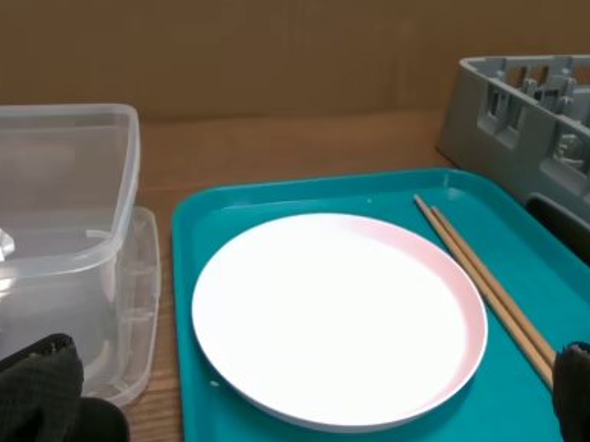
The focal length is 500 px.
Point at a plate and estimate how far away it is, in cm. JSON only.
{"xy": [340, 323], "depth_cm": 32.3}
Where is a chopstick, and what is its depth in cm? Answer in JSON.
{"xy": [526, 337], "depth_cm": 32.3}
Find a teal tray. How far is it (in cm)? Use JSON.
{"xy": [496, 419], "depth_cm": 27.4}
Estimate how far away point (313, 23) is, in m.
0.583
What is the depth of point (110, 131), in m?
0.353
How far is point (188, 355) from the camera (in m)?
0.287
